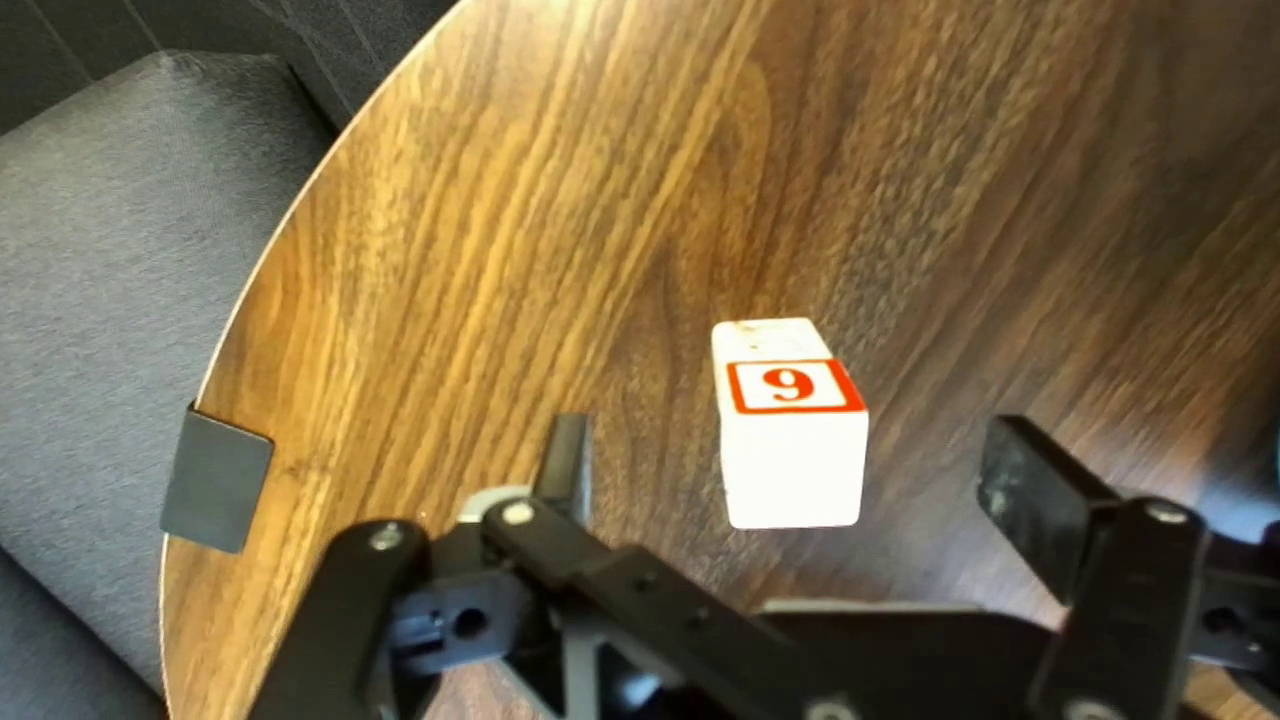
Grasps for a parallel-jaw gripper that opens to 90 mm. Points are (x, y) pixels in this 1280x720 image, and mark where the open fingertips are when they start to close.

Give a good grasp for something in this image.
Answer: [[674, 416], [873, 406]]

